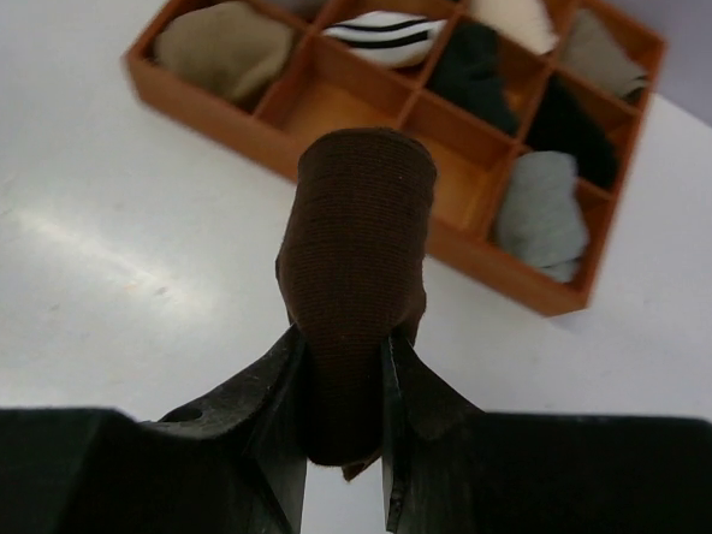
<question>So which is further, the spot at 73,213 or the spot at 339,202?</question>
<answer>the spot at 73,213</answer>
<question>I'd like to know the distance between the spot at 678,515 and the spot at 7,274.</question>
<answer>about 35.6 cm</answer>
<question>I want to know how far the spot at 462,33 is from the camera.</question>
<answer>about 35.4 cm</answer>
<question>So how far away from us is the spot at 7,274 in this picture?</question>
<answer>about 29.5 cm</answer>
